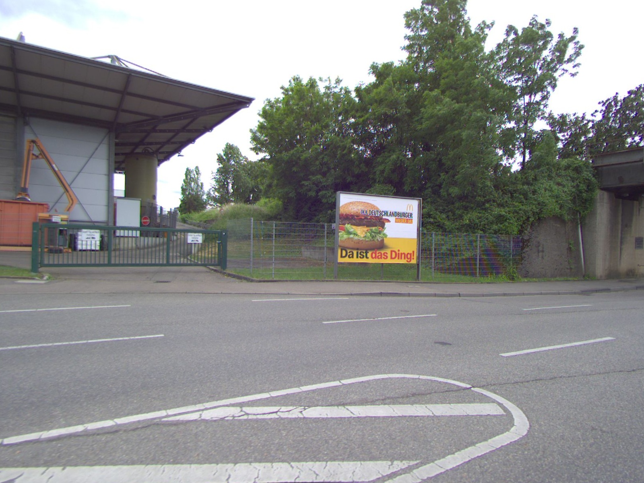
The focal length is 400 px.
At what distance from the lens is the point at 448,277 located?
17.3 meters

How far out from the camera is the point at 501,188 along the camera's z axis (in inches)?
828

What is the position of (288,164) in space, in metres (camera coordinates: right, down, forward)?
(-2.51, -5.53, 29.60)

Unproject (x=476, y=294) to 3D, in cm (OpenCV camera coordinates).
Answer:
(527, 176, 1368)

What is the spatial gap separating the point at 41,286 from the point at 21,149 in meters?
18.0

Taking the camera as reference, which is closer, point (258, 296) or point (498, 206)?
point (258, 296)

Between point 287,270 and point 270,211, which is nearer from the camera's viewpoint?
point 287,270

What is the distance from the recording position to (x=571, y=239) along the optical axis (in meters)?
20.8

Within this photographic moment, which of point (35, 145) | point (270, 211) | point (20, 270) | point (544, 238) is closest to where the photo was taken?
point (20, 270)

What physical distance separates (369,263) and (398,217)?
375 cm

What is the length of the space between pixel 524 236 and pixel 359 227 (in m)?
9.13

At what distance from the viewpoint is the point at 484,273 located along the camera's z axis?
61.7ft

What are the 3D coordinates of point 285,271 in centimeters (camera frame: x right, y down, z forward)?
(-156, 121, 1662)

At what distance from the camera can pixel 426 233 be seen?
21.1m

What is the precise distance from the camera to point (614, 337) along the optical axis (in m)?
6.96

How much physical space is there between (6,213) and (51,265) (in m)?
9.09

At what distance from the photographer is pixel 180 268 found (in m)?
16.7

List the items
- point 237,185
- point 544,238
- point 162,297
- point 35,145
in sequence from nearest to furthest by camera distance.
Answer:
point 162,297
point 544,238
point 35,145
point 237,185

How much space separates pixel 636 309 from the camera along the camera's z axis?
1026 centimetres

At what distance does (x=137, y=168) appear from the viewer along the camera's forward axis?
31.3 meters

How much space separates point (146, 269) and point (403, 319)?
1181 cm

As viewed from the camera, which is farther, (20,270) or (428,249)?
(428,249)

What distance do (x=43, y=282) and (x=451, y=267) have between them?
16453mm
